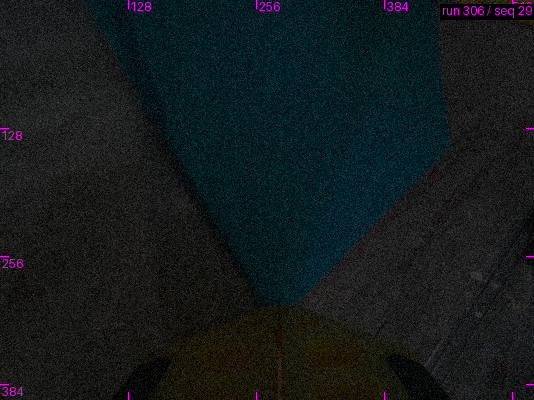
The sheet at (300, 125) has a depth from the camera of 8 cm.
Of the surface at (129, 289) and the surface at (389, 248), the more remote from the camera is the surface at (389, 248).
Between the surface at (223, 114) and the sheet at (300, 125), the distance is 2 cm.
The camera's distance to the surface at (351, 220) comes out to 10 cm.
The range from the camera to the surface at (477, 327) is 22 cm.
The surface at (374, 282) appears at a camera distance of 12 cm.
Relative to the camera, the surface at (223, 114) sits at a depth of 7 cm.
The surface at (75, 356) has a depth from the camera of 6 cm.
